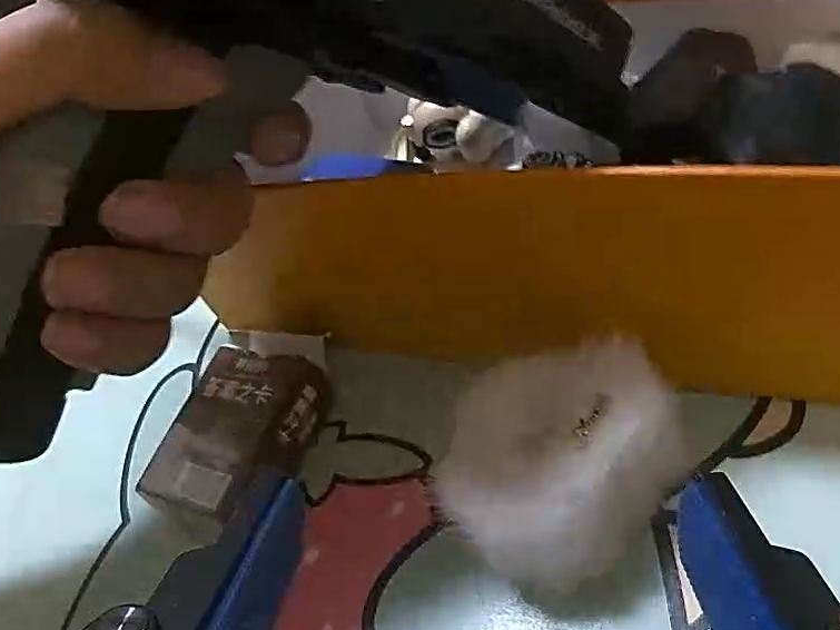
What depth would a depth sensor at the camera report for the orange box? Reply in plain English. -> The distance between the camera and the orange box comes out to 11.7cm.
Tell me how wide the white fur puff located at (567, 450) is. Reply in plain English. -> The white fur puff located at (567, 450) is approximately 5.1cm in width.
